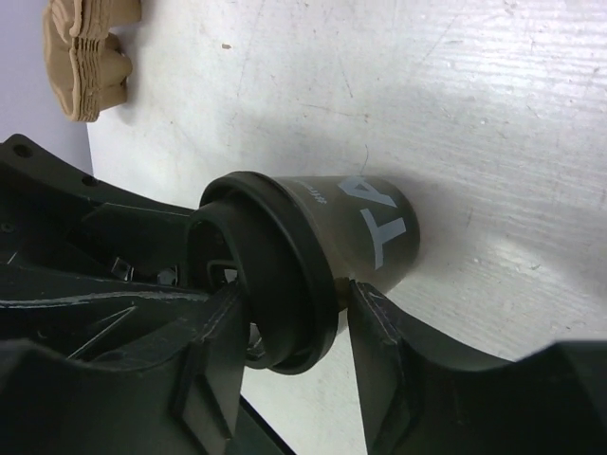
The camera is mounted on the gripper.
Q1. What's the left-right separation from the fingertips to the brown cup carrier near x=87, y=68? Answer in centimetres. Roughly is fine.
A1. 21cm left.

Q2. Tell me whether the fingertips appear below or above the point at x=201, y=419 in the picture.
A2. Above.

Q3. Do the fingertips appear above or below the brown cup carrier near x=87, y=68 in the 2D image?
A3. Below.

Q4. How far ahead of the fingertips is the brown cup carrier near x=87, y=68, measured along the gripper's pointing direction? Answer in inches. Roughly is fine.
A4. 11in.

